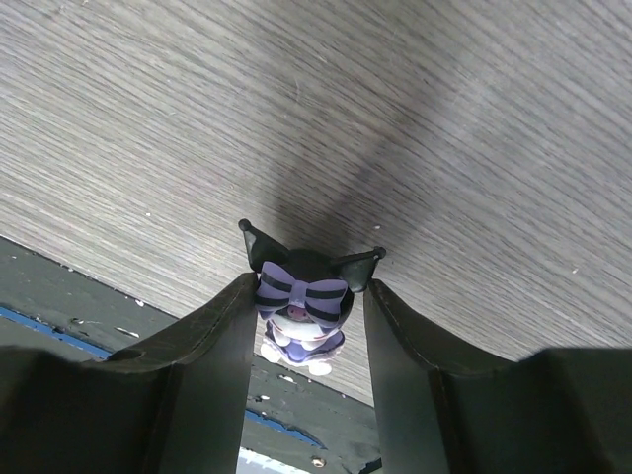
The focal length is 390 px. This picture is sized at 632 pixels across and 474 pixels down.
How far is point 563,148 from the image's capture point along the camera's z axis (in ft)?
0.383

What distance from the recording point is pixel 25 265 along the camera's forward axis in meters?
0.190

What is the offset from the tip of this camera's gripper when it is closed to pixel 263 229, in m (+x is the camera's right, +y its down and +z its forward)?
(-0.019, -0.021, 0.004)

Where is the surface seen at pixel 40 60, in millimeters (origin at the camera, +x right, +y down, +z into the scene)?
(-90, -57, 124)

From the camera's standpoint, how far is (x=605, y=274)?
0.469 feet

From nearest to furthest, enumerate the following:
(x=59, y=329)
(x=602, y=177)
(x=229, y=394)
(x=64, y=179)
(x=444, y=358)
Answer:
(x=444, y=358) < (x=229, y=394) < (x=602, y=177) < (x=64, y=179) < (x=59, y=329)

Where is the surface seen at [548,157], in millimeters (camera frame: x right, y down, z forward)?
(72, -25, 119)

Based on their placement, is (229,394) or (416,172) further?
(416,172)

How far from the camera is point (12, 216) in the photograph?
6.70 inches

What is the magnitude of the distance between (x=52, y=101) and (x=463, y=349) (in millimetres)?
150

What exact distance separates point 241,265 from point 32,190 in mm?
92

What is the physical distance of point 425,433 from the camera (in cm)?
6.5

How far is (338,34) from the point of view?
10.7cm

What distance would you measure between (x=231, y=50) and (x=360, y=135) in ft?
0.153

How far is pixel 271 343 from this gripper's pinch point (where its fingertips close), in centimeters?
2.8

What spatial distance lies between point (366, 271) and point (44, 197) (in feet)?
0.449

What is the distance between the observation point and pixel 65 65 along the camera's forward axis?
0.124 m

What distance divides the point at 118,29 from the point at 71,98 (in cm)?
3.3

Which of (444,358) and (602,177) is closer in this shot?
(444,358)

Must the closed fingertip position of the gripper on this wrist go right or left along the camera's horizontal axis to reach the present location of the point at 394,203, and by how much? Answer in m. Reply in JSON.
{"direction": "right", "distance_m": 0.030}

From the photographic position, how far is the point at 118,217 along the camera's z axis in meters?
0.161

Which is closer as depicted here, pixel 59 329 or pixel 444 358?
pixel 444 358

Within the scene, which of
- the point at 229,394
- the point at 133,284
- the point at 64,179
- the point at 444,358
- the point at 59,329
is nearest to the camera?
the point at 444,358

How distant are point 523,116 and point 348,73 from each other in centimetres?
5.3

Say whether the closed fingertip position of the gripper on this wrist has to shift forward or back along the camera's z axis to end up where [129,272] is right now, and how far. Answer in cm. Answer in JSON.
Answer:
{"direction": "forward", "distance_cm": 3.2}

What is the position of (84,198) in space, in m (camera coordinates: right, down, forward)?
(-0.096, -0.015, 0.158)

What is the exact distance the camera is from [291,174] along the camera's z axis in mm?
136
